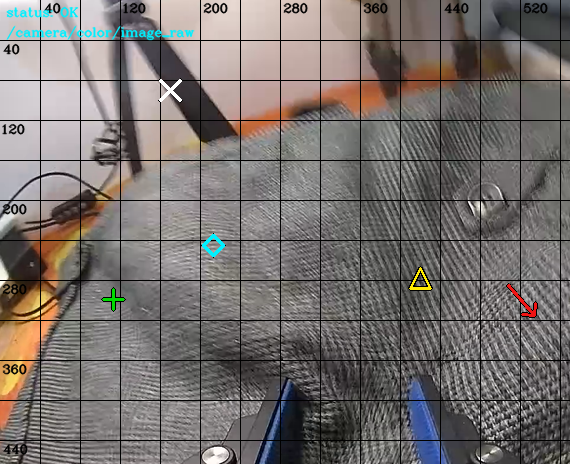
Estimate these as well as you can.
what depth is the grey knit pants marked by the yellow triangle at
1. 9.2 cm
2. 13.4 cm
2
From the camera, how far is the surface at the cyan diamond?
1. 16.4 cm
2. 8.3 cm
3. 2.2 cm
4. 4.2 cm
1
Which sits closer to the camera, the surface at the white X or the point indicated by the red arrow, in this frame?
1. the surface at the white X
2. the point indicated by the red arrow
2
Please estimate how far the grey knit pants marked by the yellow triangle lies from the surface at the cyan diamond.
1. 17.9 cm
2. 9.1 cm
2
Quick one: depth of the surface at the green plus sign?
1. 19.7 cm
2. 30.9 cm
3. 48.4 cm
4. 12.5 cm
1
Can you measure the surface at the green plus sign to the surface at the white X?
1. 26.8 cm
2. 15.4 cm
2
